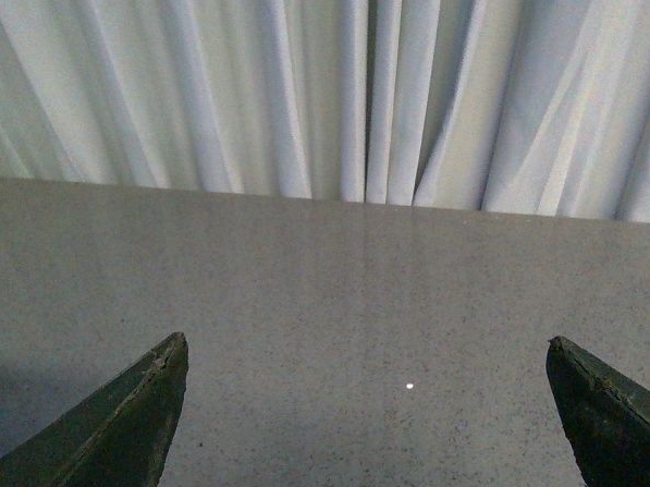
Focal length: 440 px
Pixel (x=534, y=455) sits thirty-one centimetres from the camera.
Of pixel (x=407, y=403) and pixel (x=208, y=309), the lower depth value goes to pixel (x=407, y=403).
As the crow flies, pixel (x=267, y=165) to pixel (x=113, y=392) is sixty-four centimetres.
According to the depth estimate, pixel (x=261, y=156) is sixty-nine centimetres from the camera.
